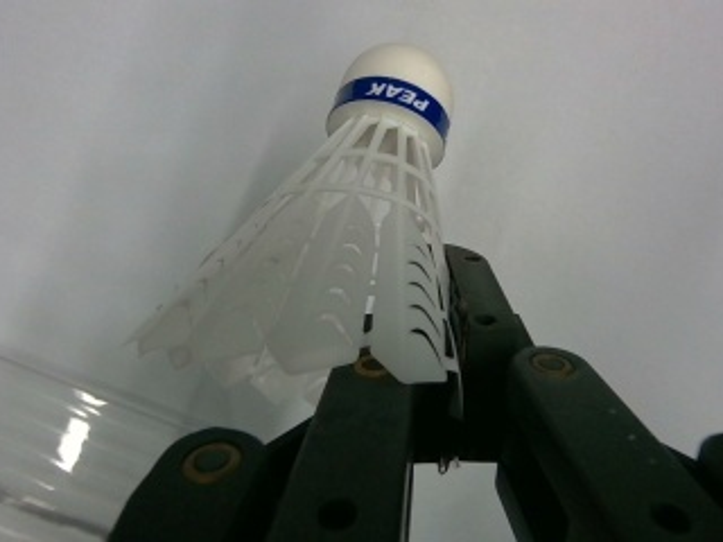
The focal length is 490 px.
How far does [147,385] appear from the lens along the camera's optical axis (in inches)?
7.81

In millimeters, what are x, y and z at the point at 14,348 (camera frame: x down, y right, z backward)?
(30, -135, -198)

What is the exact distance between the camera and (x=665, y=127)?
0.650ft

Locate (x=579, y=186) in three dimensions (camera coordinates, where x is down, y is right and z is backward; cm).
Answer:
(-3.5, 9.0, -19.8)

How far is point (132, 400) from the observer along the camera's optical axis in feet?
0.651

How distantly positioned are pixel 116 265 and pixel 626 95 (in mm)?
219

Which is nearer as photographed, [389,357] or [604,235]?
[389,357]

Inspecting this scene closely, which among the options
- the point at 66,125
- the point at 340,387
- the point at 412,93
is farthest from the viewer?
the point at 66,125

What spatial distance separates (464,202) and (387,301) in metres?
0.124

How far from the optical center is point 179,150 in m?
0.197

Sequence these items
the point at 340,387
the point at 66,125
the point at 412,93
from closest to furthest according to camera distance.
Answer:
the point at 340,387, the point at 412,93, the point at 66,125

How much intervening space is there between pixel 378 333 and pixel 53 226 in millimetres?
172

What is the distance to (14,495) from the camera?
199mm

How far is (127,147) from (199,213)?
0.124 ft

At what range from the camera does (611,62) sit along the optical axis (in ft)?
0.649

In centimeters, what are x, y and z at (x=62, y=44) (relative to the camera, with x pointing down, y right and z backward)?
(-8.8, -11.6, -19.6)

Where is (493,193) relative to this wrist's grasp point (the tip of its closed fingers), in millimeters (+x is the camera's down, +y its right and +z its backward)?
(-34, 38, -87)

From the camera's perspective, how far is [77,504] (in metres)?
0.199

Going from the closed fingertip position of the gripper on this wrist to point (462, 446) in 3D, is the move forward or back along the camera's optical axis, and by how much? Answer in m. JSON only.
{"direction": "back", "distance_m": 0.033}

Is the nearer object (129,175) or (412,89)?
(412,89)

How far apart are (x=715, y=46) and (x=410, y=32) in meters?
0.130

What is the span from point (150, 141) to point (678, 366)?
0.235m

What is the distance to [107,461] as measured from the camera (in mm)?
199

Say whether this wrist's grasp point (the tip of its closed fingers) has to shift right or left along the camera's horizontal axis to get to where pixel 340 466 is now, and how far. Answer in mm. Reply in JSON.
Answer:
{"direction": "left", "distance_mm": 19}

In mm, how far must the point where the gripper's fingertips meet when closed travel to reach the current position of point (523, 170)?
110

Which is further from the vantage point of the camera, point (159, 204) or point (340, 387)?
point (159, 204)

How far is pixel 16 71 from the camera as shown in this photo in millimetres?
196
